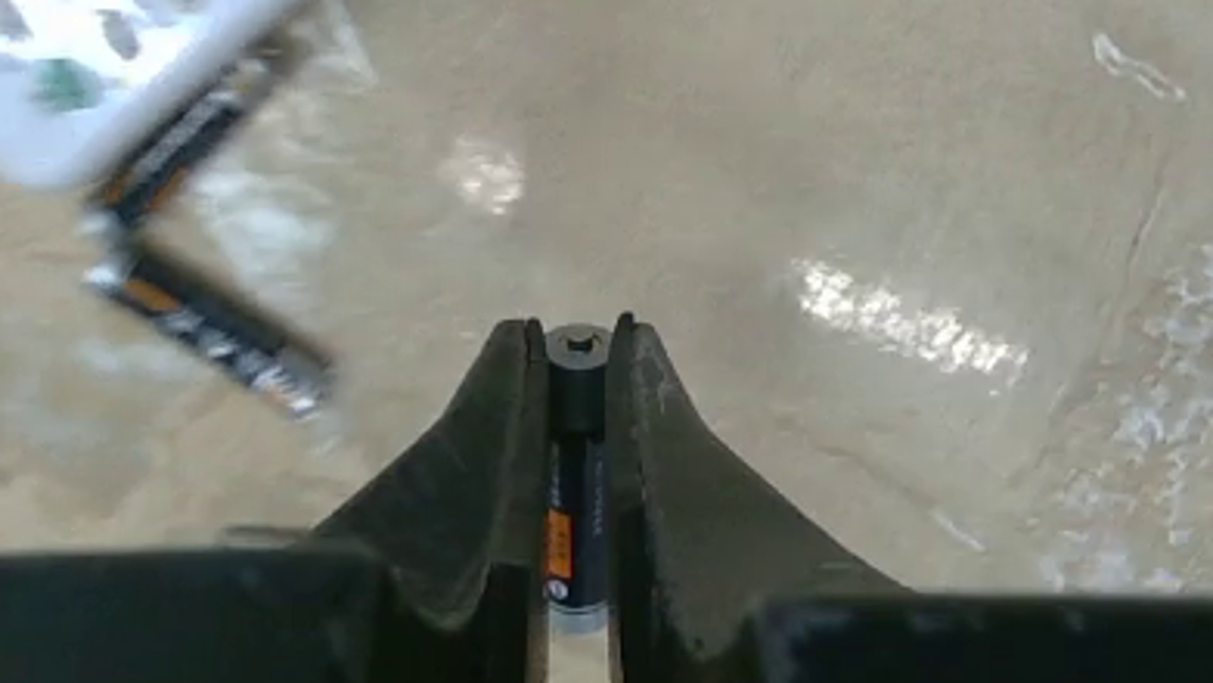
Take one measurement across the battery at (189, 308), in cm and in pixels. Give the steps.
Actual size ≈ 4.4 cm
Edge pixels: (106, 255), (327, 398)
Size in the image = √((327 - 106)² + (398 - 255)²) = 263 px
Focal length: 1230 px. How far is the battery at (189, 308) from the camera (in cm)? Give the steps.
Distance = focal length × actual size / size in the image = 1230 × 4.4 / 263 = 20.6 cm
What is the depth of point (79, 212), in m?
0.20
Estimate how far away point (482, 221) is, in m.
0.20
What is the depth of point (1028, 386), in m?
0.20
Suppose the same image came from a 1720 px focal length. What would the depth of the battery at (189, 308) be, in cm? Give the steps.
Distance = focal length × actual size / size in the image = 1720 × 4.4 / 263 = 28.8 cm
